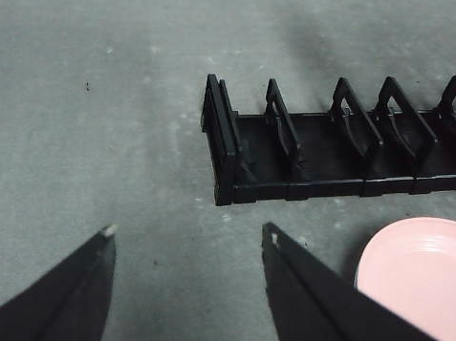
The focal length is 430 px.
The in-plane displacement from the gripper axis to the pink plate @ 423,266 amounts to 8.5 in right and 7.4 in down.
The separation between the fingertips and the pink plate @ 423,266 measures 14.5 in.
